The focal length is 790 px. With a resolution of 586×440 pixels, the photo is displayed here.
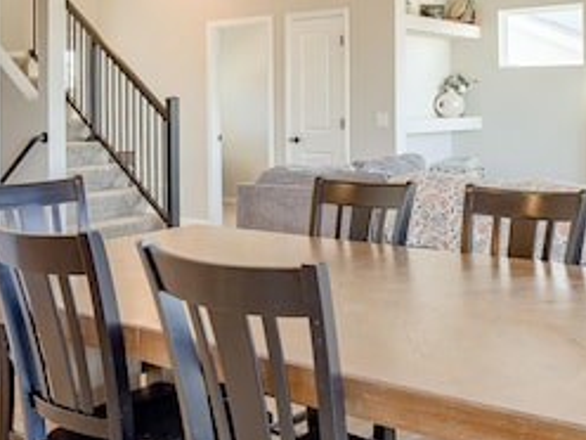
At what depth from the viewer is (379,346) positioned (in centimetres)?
147

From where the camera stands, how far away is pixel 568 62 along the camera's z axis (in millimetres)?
7335

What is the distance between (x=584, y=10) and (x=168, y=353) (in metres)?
6.79

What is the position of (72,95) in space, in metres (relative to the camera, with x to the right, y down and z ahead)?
(-1.79, -1.04, 6.56)

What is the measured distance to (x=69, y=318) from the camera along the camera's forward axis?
1665mm

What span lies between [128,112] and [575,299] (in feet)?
18.1

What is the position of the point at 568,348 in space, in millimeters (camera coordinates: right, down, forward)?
(503, 232, 1424)

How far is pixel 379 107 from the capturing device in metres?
6.78

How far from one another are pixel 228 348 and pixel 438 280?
2.70 feet

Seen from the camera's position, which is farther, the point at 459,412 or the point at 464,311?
the point at 464,311

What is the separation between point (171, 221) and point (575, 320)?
159 inches

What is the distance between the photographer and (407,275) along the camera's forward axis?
2087 mm

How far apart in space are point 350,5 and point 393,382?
6.02 meters

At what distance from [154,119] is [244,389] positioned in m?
5.98

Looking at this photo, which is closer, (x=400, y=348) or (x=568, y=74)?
(x=400, y=348)

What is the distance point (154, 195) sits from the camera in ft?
21.1

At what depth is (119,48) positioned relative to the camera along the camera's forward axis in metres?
8.91

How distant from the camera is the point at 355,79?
6.91 metres

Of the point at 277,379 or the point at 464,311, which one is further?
the point at 464,311

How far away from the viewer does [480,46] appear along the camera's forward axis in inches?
308

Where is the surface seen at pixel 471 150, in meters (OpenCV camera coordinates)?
(1.86, -0.73, 7.97)

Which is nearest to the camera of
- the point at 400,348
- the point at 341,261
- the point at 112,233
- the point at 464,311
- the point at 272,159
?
the point at 400,348

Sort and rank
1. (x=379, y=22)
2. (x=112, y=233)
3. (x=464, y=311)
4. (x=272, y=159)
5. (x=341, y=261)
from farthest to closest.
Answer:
(x=272, y=159) → (x=379, y=22) → (x=112, y=233) → (x=341, y=261) → (x=464, y=311)
